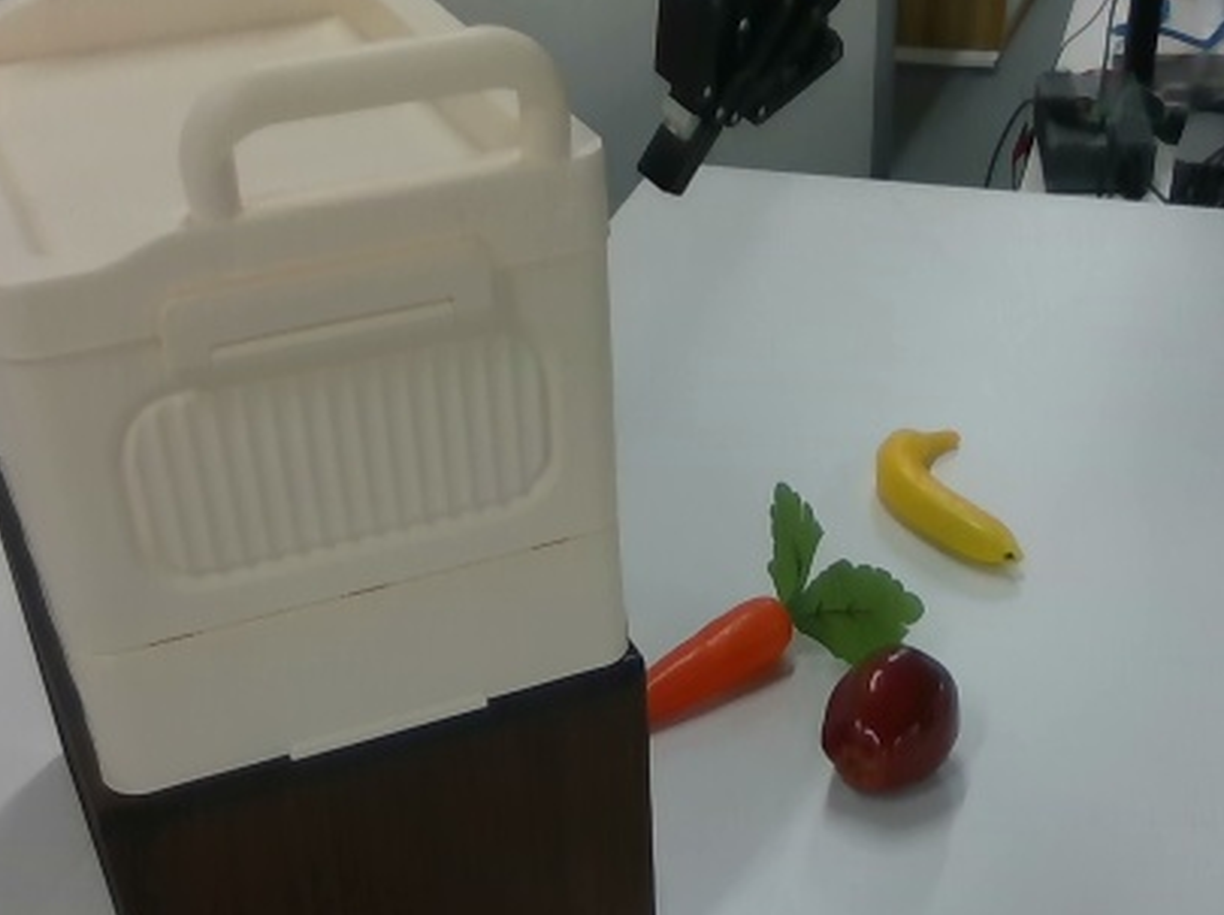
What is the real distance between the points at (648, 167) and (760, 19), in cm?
8.8
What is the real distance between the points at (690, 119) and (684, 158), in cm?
1.9
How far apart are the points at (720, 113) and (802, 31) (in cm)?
5.0
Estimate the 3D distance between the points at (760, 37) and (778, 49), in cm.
2.2
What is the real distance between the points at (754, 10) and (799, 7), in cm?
3.1
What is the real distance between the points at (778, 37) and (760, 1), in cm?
3.1
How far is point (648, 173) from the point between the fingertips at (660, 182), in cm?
0.8
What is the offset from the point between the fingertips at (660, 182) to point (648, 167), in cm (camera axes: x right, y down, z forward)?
-0.6, -0.6, -0.5
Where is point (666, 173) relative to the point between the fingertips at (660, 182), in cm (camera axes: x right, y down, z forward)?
0.3, -0.1, -1.3
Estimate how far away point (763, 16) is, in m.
0.807
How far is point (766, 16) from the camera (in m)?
0.806
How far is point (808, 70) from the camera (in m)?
0.865
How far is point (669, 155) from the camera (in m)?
0.845
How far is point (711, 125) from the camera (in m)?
0.846
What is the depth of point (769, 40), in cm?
81.7
